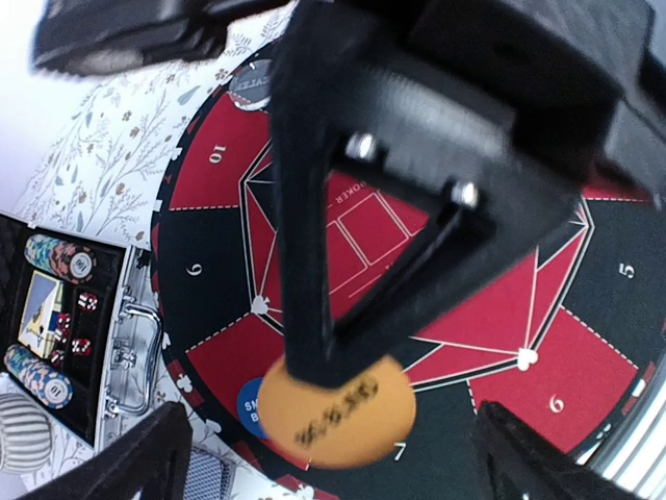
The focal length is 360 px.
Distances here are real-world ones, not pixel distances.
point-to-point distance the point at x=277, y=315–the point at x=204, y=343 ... 0.067 meters
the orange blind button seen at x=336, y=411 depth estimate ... 0.096 meters
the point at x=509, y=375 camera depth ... 0.215 meters
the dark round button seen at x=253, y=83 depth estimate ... 0.325 meters
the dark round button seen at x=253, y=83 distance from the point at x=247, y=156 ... 0.082 meters
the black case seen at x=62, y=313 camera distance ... 0.310 meters
